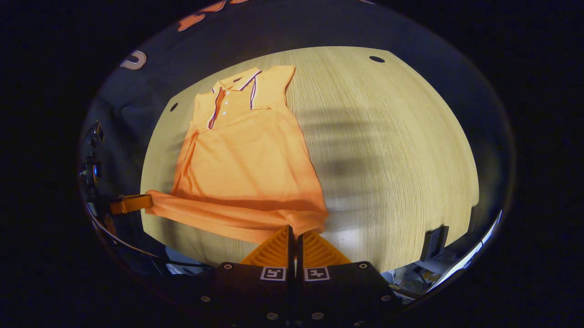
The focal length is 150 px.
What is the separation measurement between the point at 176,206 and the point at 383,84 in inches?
21.43

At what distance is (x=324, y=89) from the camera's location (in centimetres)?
27.3

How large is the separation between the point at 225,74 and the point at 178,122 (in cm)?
26.1

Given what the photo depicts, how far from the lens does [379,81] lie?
10.09 inches

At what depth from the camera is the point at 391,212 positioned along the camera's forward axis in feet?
0.583

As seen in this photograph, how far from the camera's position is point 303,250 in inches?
3.93

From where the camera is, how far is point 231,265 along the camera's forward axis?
2.61 inches

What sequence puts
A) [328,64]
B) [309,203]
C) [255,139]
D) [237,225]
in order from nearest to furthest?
[237,225] → [309,203] → [255,139] → [328,64]

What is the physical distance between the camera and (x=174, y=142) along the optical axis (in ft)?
1.080

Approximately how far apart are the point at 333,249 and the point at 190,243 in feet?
1.075

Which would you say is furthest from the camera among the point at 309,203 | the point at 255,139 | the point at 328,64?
the point at 328,64

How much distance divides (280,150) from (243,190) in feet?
0.321

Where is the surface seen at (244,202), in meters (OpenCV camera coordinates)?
(-0.079, 0.065, 0.225)

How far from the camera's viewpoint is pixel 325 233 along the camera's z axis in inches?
7.56

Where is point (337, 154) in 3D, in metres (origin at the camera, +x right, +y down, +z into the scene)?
(0.071, -0.024, 0.224)

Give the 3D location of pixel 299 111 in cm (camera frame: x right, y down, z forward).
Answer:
(1.4, -12.3, 26.4)

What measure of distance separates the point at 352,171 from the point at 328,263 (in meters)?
0.163

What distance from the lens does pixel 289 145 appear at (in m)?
0.241

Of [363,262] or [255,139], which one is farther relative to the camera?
[255,139]

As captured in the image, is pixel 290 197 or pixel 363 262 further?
pixel 290 197

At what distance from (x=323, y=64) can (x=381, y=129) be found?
28.2 cm

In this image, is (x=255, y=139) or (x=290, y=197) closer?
(x=290, y=197)

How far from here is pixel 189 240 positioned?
9.28 inches
